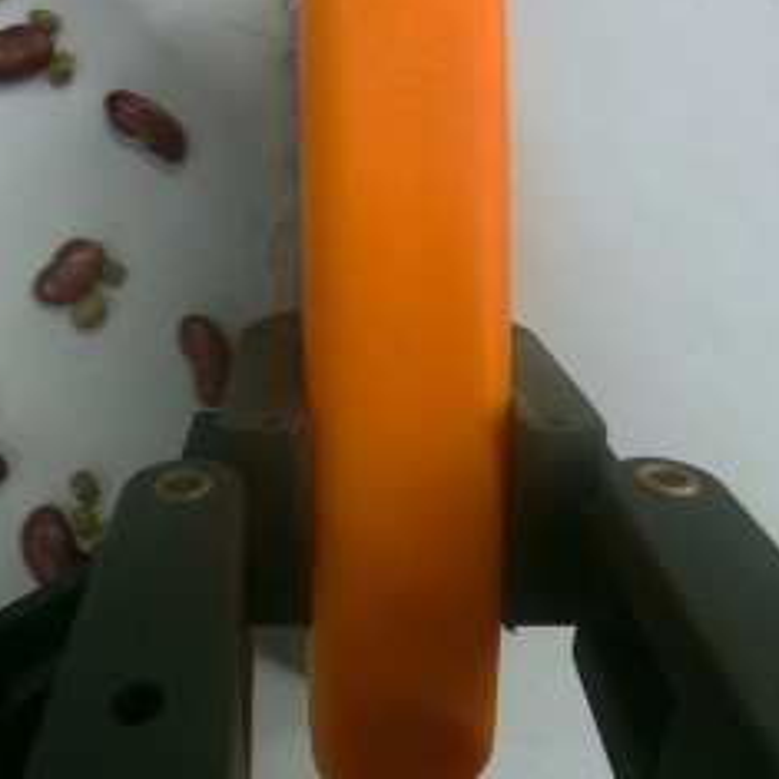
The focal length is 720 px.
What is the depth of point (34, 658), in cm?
6.1
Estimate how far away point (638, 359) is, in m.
0.184
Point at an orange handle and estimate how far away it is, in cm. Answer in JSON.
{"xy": [406, 233], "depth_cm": 6.5}
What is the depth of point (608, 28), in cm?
18.5
